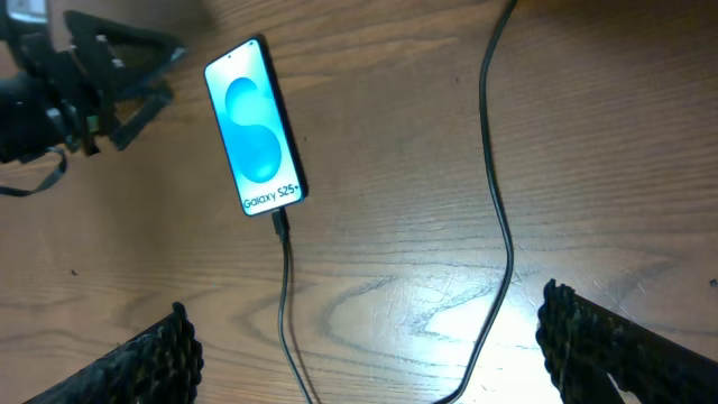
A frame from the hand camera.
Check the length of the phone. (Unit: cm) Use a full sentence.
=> Lengthwise, the phone comes in at around 15.5 cm.
